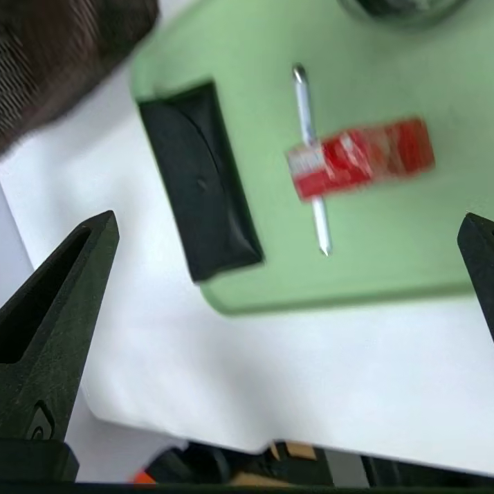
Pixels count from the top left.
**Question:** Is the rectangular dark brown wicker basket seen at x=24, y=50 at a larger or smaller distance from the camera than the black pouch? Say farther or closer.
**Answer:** Farther.

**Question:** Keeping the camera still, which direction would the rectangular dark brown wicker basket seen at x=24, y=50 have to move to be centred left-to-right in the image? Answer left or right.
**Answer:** Right.

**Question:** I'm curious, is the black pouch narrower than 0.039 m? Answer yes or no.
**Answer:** No.

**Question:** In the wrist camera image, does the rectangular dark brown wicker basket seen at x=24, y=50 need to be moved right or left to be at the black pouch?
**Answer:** Right.

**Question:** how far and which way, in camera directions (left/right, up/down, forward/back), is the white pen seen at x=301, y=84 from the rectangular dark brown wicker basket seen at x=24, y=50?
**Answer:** 0.311 m right, 0.123 m down, 0.219 m back.

